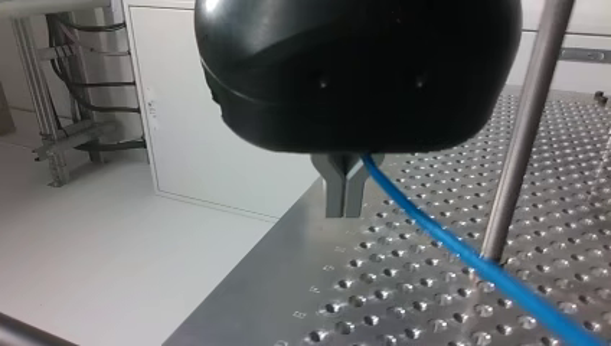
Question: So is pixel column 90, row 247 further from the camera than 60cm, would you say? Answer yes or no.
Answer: Yes

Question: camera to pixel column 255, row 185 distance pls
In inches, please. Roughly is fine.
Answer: Depth: 59in.

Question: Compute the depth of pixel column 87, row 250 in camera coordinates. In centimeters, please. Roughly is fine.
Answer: I'd say 139cm.

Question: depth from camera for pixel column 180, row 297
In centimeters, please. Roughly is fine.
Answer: 121cm from the camera.

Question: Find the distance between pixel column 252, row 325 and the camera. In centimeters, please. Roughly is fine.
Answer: Its depth is about 21cm.

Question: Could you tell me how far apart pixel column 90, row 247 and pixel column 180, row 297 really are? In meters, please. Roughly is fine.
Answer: Estimated: 0.42m.

